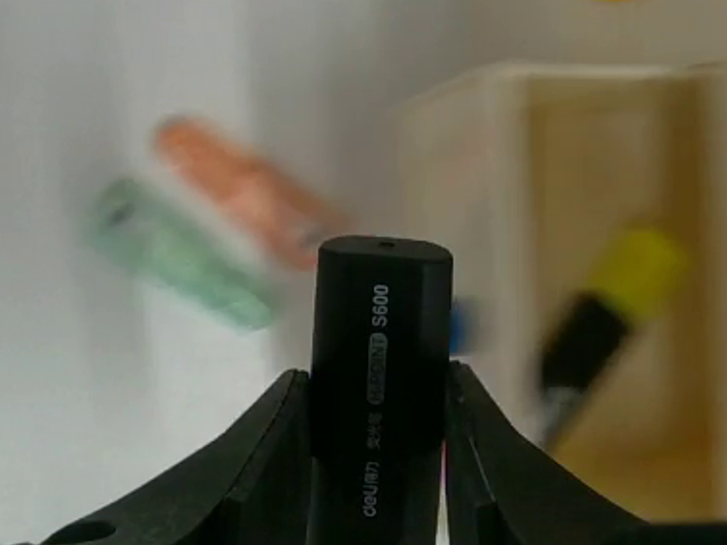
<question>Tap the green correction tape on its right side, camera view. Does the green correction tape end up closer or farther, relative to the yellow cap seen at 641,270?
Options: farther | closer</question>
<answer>farther</answer>
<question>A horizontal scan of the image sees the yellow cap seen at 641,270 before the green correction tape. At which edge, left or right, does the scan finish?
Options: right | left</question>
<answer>left</answer>
